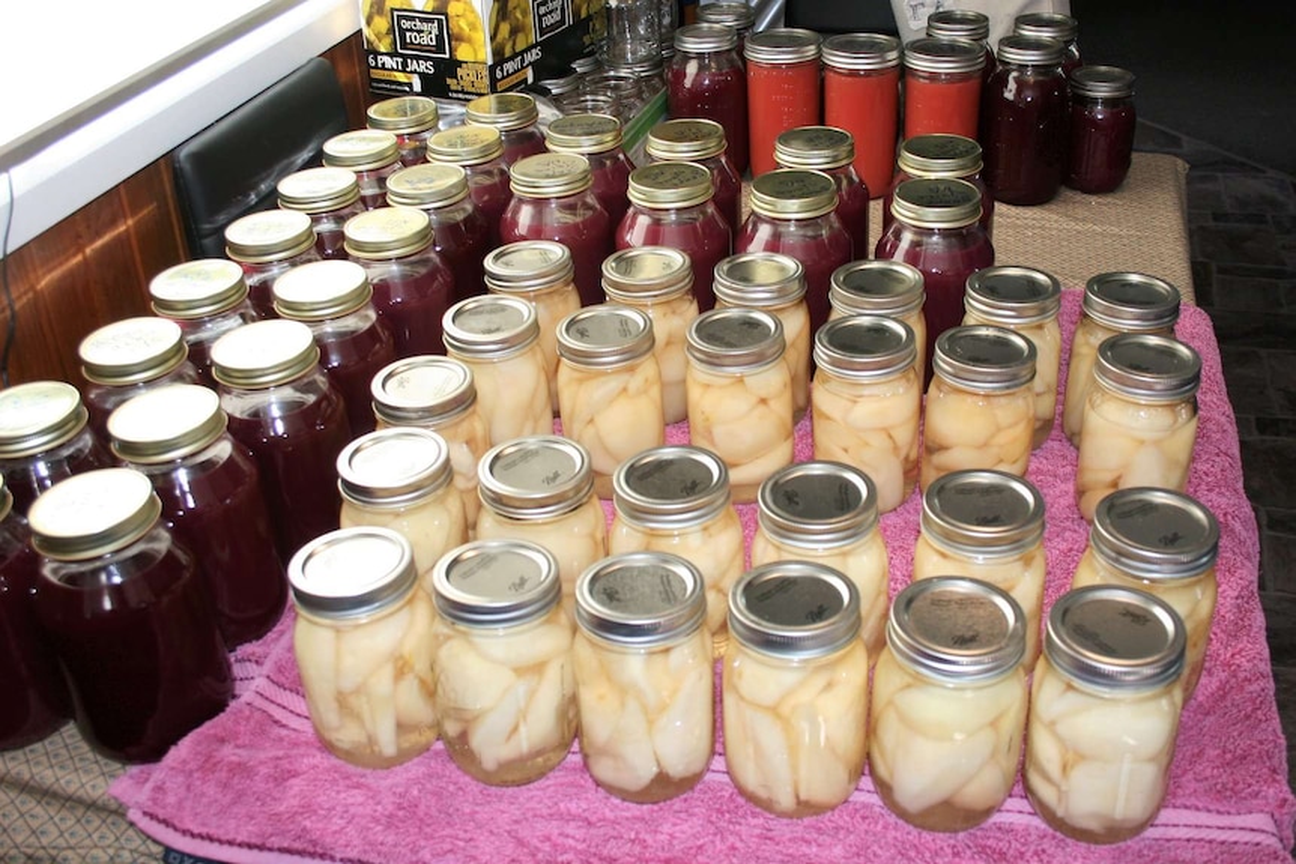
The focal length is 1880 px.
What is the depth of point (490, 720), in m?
1.05
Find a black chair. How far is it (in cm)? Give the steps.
Location: (254, 152)
Edges: (185, 221), (336, 74)
Span in the image = √((336 - 185)² + (221 - 74)²) = 211 px
Real span ≈ 18.4 cm
Depth = focal length · real span / span in the image = 1880 · 18.4 / 211 = 163.9 cm
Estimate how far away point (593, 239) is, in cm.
146.1
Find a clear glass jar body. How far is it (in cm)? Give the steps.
Location: (1098, 755)
Edges: (1093, 688), (1104, 842)
Span in the image = √((1104 - 1093)² + (842 - 688)²) = 154 px
Real span ≈ 8.2 cm
Depth = focal length · real span / span in the image = 1880 · 8.2 / 154 = 100.1 cm
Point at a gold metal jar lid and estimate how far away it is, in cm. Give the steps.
Location: (93, 514)
Edges: (32, 534), (155, 495)
Span in the image = √((155 - 32)² + (534 - 495)²) = 129 px
Real span ≈ 7.3 cm
Depth = focal length · real span / span in the image = 1880 · 7.3 / 129 = 106.4 cm
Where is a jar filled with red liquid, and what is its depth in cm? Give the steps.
Location: (127, 616)
Edges: (81, 475), (166, 752)
Span in the image = √((166 - 81)² + (752 - 475)²) = 290 px
Real span ≈ 16.6 cm
Depth = focal length · real span / span in the image = 1880 · 16.6 / 290 = 107.6 cm
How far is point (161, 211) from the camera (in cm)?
156.9
